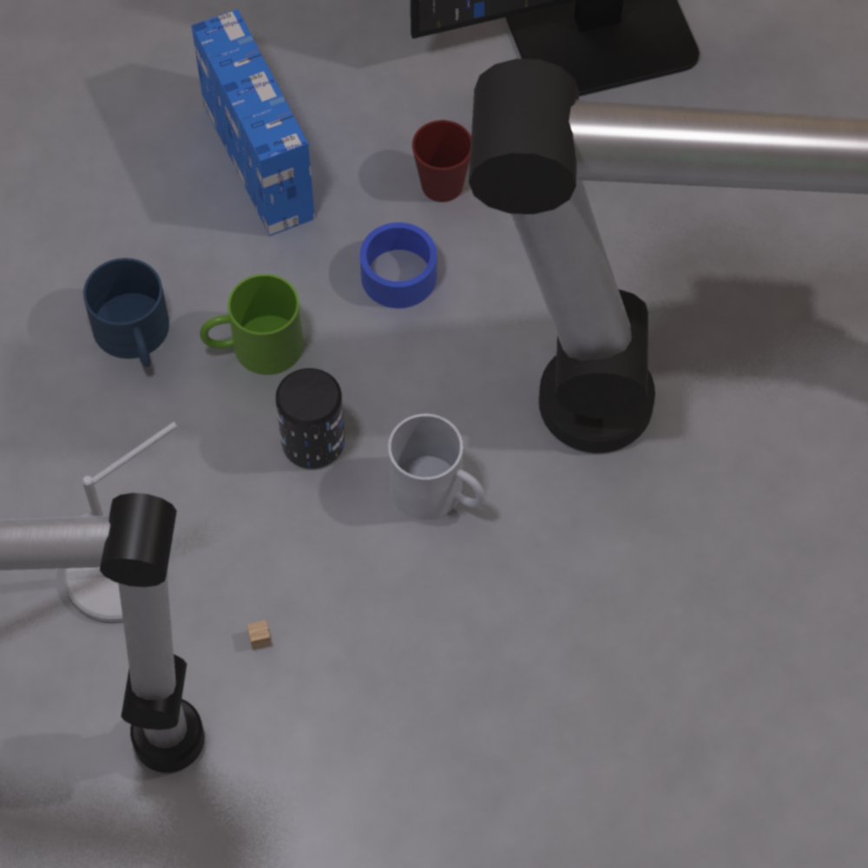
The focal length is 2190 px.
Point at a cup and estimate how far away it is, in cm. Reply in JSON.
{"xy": [442, 159], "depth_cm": 269.8}
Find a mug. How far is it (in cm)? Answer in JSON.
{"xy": [261, 325], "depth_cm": 260.2}
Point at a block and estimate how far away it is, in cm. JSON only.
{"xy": [259, 634], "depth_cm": 239.3}
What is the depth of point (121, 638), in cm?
241.4
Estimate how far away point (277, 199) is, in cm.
260.8
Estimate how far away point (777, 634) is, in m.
2.42
